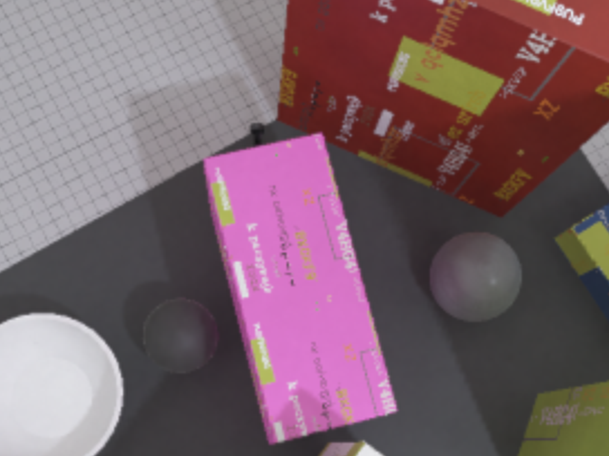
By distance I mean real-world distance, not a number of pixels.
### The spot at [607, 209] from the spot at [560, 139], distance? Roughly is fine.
12cm.

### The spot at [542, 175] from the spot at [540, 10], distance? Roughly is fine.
13cm.

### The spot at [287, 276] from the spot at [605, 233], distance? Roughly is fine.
22cm.

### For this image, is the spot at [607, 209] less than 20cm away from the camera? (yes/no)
No.

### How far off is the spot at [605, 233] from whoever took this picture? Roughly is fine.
49cm.

